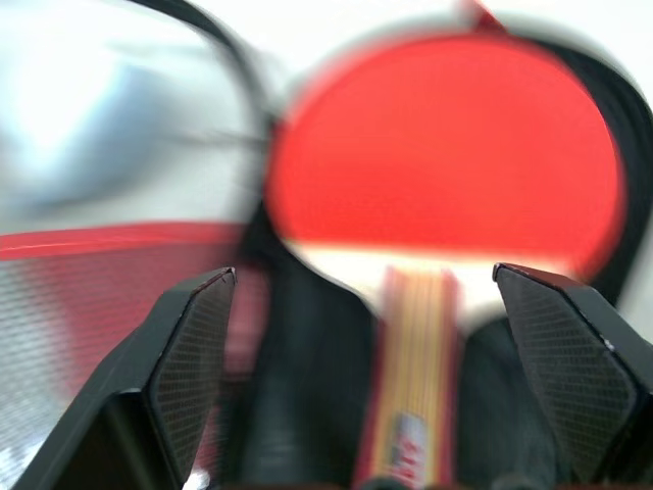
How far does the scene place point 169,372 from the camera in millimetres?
66

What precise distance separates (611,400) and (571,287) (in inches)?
0.85

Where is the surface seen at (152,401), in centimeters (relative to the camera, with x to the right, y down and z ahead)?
(-2.6, 2.4, 6.1)

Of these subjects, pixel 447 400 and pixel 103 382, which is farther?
pixel 447 400

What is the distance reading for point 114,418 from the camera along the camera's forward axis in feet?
0.190

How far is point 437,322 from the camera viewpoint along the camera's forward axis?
18.3cm

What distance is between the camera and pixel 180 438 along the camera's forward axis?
0.070 meters

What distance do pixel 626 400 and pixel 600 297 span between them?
2.0 centimetres

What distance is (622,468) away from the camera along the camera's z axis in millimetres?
62

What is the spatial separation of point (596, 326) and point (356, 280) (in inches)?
5.28

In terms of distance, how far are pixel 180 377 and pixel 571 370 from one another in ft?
0.235

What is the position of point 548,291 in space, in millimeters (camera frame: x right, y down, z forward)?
(46, 9, 81)

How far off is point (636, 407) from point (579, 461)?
0.68 inches

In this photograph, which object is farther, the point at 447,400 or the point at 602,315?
the point at 447,400

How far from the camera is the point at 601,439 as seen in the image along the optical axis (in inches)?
2.59

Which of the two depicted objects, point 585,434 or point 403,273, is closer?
point 585,434

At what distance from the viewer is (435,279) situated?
191 millimetres

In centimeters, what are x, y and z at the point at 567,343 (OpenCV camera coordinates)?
(4.6, 1.9, 7.5)

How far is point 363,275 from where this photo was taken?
0.654ft

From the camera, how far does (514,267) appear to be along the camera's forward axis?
0.319 feet
